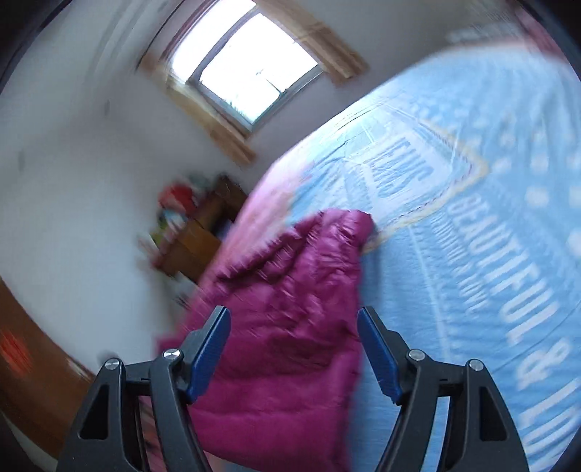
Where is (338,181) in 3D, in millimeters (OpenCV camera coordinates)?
(109, -154, 485)

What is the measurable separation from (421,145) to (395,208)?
173 mm

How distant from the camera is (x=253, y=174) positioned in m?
2.255

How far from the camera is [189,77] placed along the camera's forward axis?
1.649 meters

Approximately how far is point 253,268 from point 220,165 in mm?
2148

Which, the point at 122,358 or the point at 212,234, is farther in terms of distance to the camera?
the point at 212,234

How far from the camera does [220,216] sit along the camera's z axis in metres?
2.206

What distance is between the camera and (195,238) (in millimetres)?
1717

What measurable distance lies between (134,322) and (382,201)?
1.962m

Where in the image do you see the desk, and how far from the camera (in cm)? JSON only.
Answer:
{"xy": [196, 239], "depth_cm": 171.9}

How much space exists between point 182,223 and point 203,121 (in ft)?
3.448

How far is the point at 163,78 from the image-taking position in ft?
4.987

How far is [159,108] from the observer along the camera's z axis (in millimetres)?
1821

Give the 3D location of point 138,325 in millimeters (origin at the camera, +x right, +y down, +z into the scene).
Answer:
(-1283, 644, 1460)

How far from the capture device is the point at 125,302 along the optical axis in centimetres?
144.5

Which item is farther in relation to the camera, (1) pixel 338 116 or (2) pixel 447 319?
(1) pixel 338 116

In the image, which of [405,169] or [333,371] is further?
[405,169]

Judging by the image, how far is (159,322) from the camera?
1.609 metres

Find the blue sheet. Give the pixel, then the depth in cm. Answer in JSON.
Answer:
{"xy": [472, 217], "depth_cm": 17.9}

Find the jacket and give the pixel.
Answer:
(290, 297)

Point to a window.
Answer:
(247, 65)
